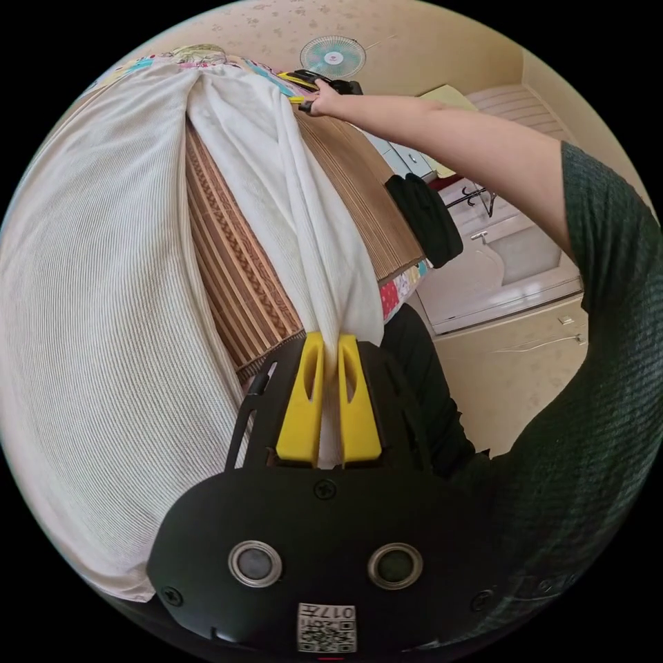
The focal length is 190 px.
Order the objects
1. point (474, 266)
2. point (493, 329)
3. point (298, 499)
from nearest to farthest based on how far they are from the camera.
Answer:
point (298, 499)
point (493, 329)
point (474, 266)

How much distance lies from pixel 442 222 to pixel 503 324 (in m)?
1.221

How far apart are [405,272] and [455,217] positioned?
2157 millimetres

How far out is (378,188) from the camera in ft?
1.948

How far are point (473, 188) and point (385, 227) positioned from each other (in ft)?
7.098

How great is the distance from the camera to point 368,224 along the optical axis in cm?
44.0

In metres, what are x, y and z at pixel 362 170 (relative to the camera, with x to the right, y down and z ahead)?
(0.105, -0.610, 0.550)

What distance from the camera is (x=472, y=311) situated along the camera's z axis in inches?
89.01

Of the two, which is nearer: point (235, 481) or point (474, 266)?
point (235, 481)

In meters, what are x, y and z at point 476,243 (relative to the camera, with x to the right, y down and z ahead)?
(1.739, -1.158, 1.824)

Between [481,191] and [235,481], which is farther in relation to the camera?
[481,191]

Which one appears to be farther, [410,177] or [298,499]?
[410,177]

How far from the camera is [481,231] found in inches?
67.47

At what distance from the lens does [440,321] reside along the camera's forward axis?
2.607 meters

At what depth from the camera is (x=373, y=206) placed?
0.504 meters

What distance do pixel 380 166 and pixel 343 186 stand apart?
1.909 feet

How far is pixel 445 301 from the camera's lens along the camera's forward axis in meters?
2.426

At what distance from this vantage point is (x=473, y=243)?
1.850 meters

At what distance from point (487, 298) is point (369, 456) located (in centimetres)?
289.6

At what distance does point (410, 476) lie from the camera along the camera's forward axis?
0.048 metres

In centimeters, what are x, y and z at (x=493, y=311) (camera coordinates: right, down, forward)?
(210.7, -35.5, 205.0)

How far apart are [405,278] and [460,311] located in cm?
244.5

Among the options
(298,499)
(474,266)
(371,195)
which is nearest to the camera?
(298,499)
